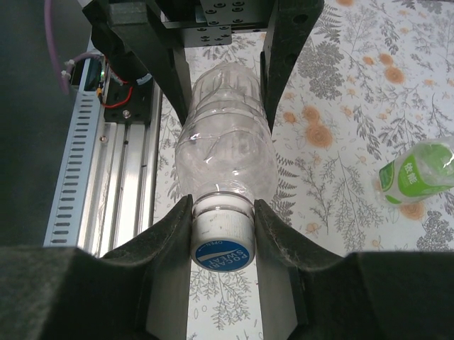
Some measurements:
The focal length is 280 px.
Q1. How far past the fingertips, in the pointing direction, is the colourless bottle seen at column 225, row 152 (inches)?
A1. approximately 1.2 inches

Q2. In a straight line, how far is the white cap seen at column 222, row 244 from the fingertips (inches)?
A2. approximately 1.2 inches

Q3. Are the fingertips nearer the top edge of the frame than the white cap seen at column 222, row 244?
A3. yes

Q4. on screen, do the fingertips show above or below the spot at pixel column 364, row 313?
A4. above

